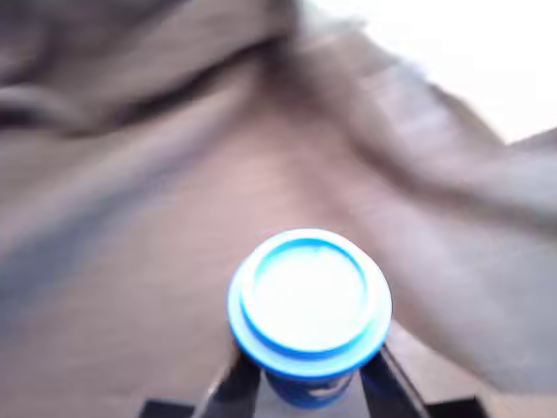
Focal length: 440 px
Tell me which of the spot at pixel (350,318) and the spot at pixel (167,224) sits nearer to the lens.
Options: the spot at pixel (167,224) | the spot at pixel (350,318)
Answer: the spot at pixel (350,318)
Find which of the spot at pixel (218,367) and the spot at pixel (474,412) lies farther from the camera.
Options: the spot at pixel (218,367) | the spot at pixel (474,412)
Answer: the spot at pixel (218,367)
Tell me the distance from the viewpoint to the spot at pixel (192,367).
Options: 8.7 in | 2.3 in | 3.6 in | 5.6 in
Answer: 3.6 in
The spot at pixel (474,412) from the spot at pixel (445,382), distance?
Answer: 1.0 in
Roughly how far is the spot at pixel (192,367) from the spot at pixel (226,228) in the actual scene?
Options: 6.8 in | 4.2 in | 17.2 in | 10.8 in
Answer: 4.2 in
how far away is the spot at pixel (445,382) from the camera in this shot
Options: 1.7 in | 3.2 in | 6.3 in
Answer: 3.2 in
